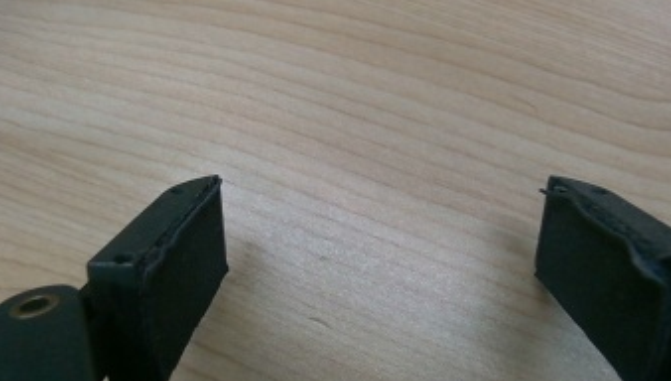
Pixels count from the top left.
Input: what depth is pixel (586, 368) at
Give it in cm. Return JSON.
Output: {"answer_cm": 9.7}
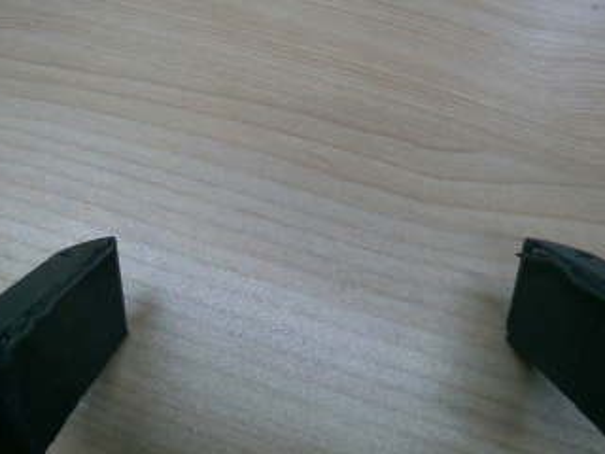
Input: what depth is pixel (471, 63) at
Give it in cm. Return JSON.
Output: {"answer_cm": 13.8}
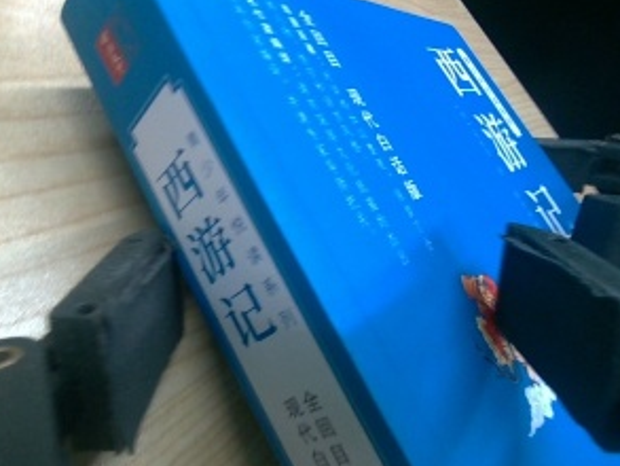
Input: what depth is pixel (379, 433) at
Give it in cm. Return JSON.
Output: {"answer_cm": 6.9}
